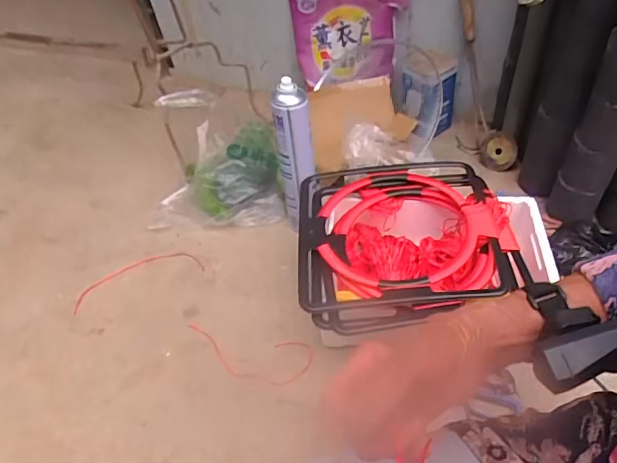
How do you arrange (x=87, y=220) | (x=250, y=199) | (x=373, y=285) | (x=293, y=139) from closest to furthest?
(x=373, y=285) → (x=293, y=139) → (x=250, y=199) → (x=87, y=220)

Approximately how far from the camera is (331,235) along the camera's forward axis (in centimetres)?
83.4

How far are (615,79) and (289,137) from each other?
574 mm

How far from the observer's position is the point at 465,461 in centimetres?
34.2

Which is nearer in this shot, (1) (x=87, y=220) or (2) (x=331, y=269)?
(2) (x=331, y=269)

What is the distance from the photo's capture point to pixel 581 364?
277mm

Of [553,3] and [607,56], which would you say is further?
[553,3]

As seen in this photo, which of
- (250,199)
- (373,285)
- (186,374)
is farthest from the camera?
(250,199)

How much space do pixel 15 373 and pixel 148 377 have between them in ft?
0.730

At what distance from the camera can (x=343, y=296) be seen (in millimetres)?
750

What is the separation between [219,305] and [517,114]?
31.03 inches

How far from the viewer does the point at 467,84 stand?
1.229 metres

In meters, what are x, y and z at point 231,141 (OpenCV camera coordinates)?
(-0.159, -0.192, 1.157)

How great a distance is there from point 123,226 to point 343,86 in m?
0.611

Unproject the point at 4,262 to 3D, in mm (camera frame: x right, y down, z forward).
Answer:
(-599, 76, 1096)

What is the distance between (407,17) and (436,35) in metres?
0.089

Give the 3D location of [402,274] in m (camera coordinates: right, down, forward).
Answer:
(0.176, 0.081, 0.866)

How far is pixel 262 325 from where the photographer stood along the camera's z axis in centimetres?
90.1

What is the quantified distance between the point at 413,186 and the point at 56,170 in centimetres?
96.6

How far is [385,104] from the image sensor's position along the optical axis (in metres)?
1.240

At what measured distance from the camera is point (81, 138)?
4.667 ft

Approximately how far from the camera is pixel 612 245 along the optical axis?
0.864 metres

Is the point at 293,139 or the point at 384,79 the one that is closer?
the point at 293,139
